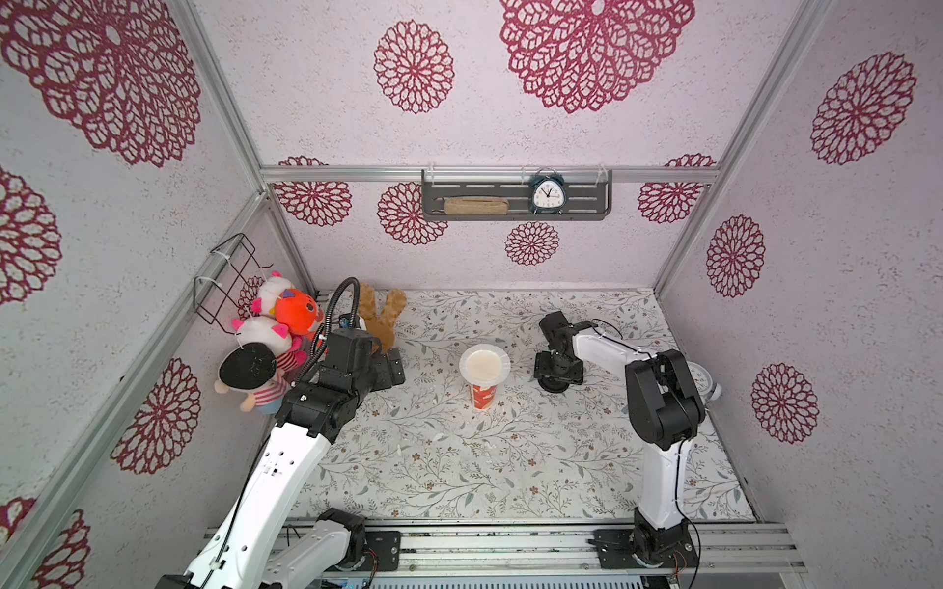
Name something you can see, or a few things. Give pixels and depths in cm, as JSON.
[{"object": "red white paper cup", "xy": [483, 398], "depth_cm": 89.9}, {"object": "pink white pig plush", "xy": [285, 347], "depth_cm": 88.9}, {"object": "teal alarm clock", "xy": [547, 194], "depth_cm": 91.4}, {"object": "aluminium base rail", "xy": [721, 548], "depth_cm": 77.2}, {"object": "orange red plush toy", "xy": [302, 314], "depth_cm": 94.7}]
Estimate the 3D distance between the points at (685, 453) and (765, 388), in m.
0.435
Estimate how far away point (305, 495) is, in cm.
83.0
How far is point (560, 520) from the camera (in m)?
0.806
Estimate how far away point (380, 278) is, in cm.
124.0
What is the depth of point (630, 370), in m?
0.564
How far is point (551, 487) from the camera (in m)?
0.841
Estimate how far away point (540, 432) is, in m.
0.925
